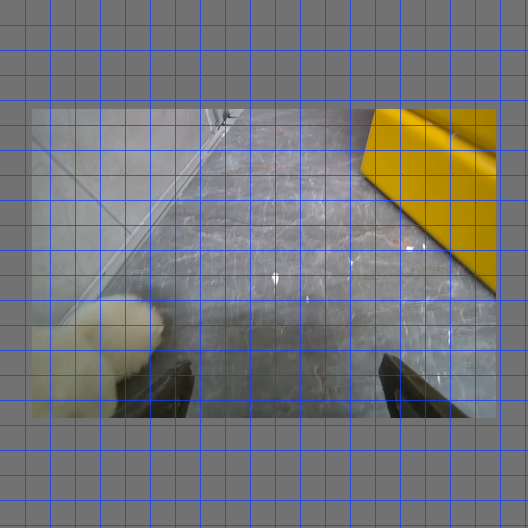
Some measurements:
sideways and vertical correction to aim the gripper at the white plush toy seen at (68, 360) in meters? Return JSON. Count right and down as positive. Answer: {"right_m": -0.103, "down_m": -0.008}
